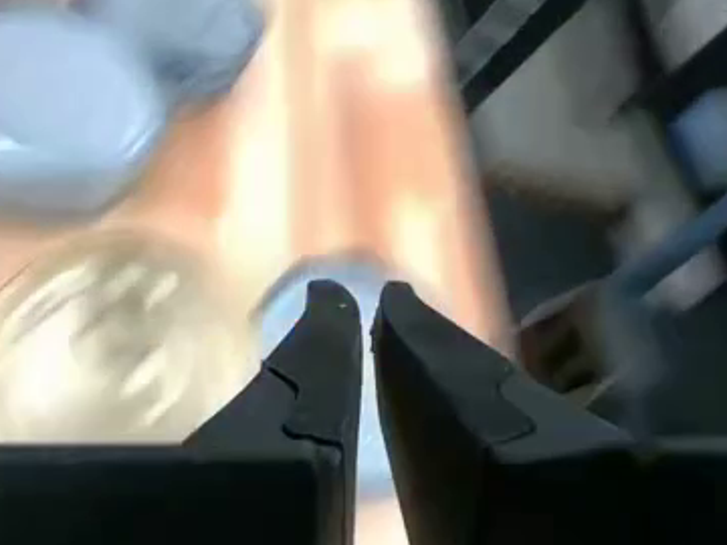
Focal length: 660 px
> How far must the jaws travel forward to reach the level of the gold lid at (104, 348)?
Around 6.3 cm
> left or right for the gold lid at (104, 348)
Left
